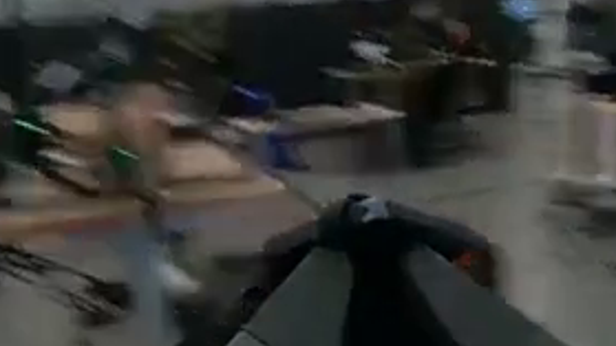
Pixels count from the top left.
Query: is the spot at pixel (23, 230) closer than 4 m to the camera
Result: Yes
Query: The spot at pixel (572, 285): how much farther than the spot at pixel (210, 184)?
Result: About 1.65 m
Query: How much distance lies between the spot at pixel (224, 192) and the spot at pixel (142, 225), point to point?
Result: About 0.28 m
